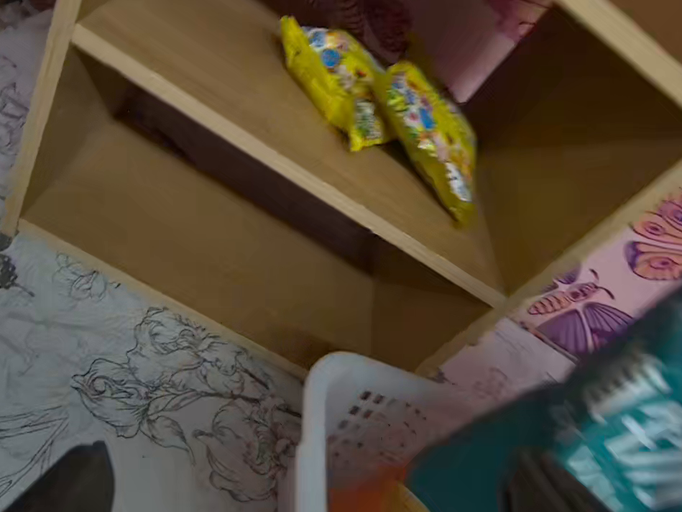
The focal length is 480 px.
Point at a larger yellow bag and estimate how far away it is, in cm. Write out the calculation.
Pixel: (331, 64)
Opposite edges: (303, 28), (387, 140)
Size in the image = √((387 - 303)² + (140 - 28)²) = 140 px
Real size ≈ 9.4 cm
Distance = focal length · real size / size in the image = 480 · 9.4 / 140 = 32.2 cm
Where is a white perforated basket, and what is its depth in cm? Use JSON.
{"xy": [374, 412], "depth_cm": 32.2}
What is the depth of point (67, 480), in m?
0.079
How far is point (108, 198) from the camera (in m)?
0.392
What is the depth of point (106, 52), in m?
0.260
